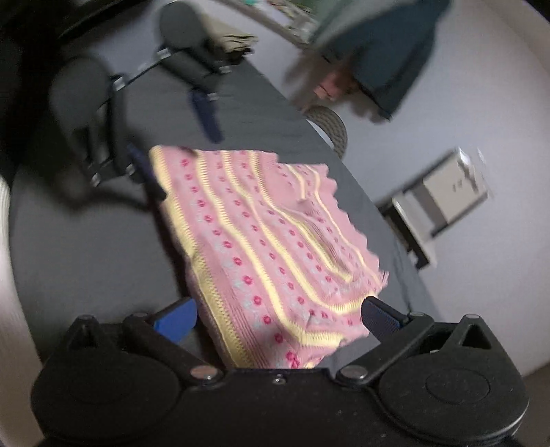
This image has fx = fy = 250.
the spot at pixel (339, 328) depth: 22.4 centimeters
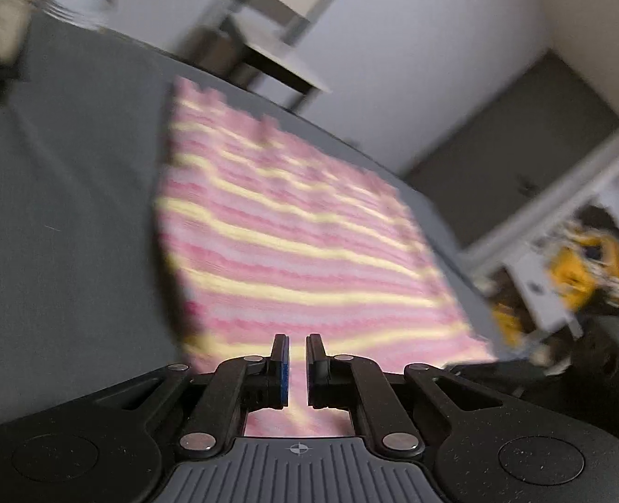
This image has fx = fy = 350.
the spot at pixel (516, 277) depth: 191.9 centimeters
